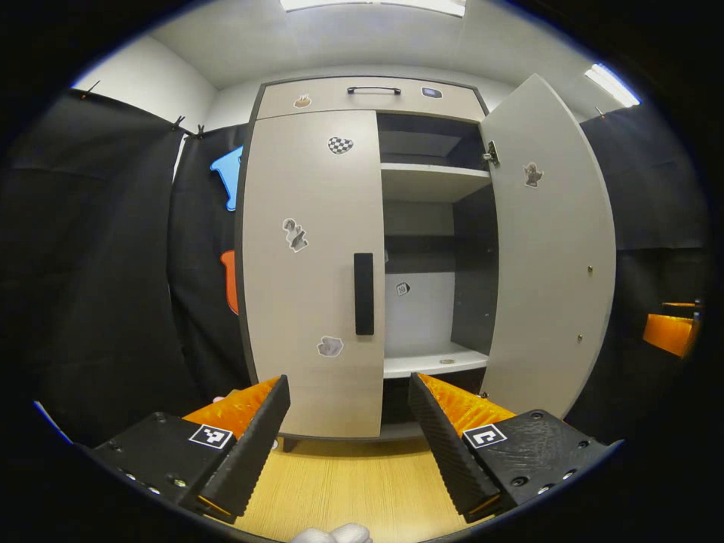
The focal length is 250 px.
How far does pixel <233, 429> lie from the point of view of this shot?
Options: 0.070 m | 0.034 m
0.070 m
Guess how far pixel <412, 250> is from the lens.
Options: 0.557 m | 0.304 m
0.557 m
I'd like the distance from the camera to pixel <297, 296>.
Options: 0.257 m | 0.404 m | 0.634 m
0.404 m
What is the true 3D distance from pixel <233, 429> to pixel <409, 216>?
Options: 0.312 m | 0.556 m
0.556 m
